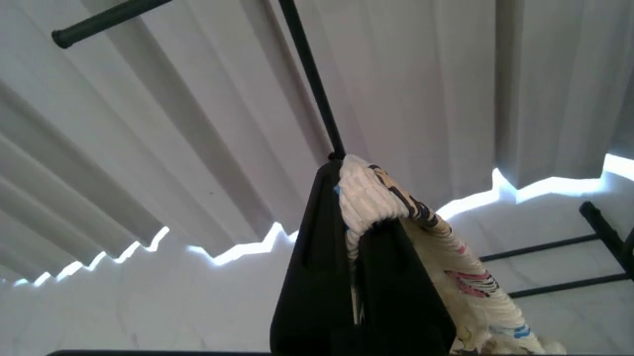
How far is the spot at (555, 133) from me, looking through this camera in m?
1.063

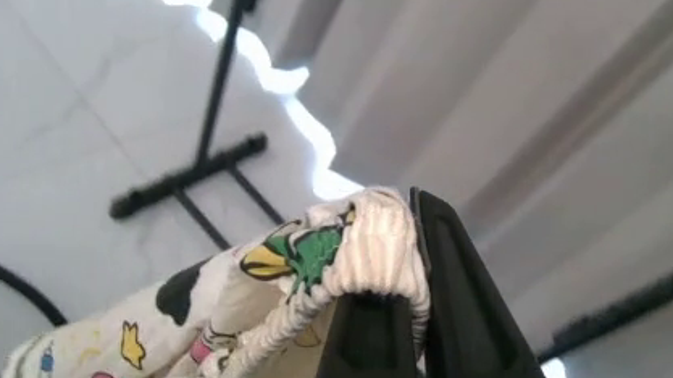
How far is the spot at (396, 105) from me, looking through this camera in m?
1.135

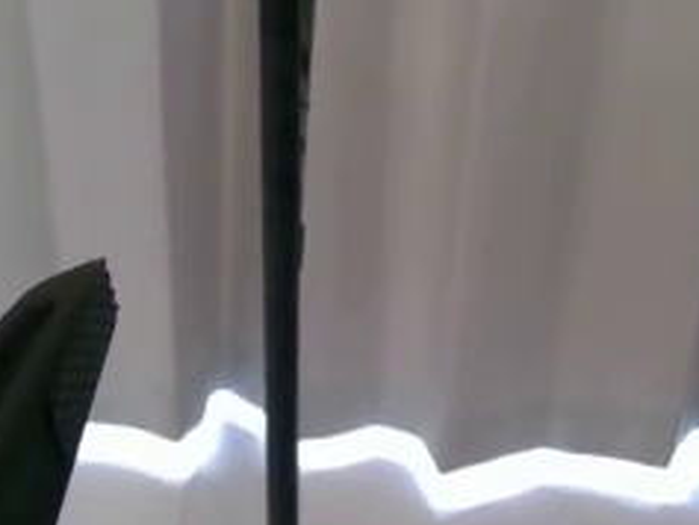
How far is the spot at (443, 364) from me, looking through this camera in m?
1.052

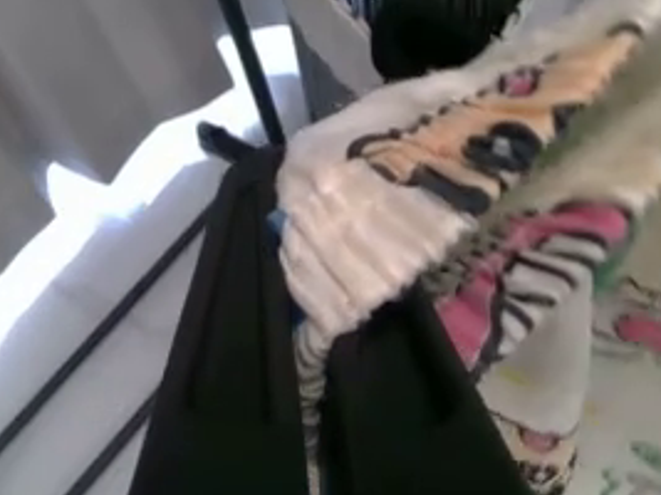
How far is the spot at (112, 35) from me, looking through this camera in m?
1.205

